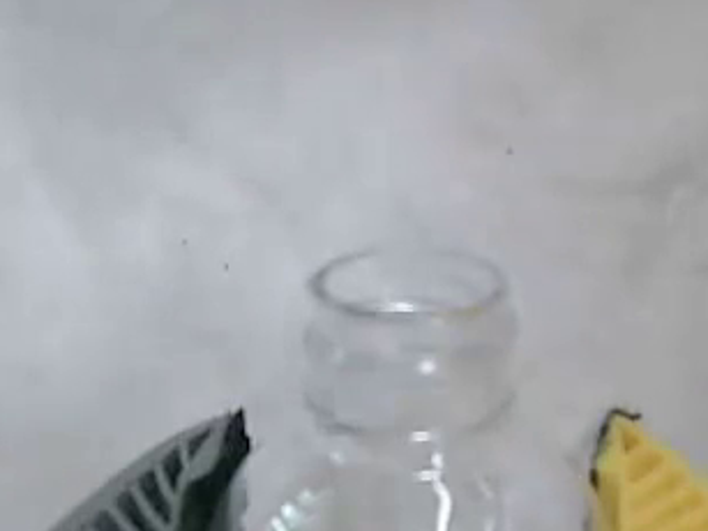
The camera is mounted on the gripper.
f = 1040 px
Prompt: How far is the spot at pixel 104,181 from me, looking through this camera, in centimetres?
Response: 16.7 cm

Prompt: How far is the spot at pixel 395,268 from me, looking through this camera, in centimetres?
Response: 15.7 cm

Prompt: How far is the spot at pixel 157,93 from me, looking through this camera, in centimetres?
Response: 16.6 cm

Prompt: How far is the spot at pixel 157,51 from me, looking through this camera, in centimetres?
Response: 16.7 cm

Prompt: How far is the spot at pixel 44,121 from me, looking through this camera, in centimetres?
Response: 17.0 cm

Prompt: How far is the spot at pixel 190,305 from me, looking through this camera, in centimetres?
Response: 16.3 cm

